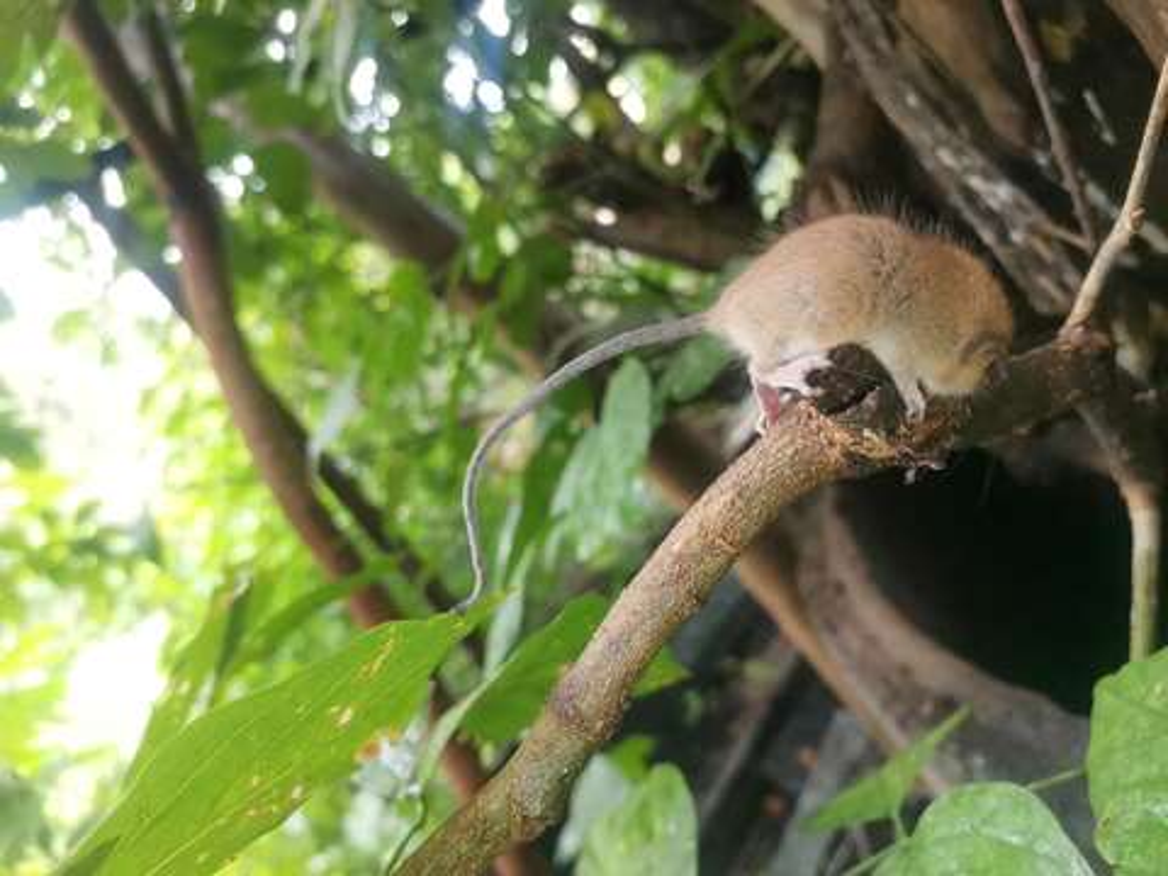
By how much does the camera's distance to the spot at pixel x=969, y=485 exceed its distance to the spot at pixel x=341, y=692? 250 millimetres
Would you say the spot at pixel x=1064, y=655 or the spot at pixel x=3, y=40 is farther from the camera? the spot at pixel x=1064, y=655
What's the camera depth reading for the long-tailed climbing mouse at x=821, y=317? 458 millimetres
